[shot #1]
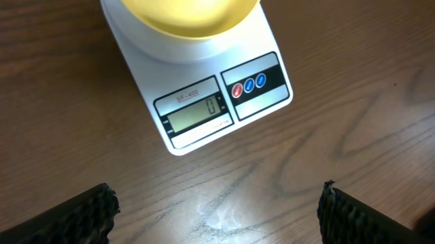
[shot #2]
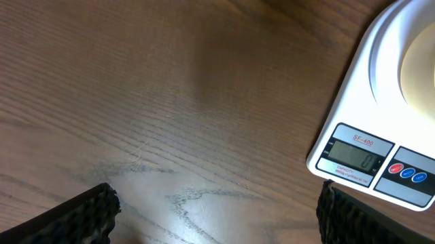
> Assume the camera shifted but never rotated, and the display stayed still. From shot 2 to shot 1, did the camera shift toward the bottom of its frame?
Yes
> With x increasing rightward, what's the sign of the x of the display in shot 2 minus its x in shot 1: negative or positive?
Positive
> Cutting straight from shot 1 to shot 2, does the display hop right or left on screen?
Right
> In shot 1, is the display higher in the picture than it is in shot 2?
Yes
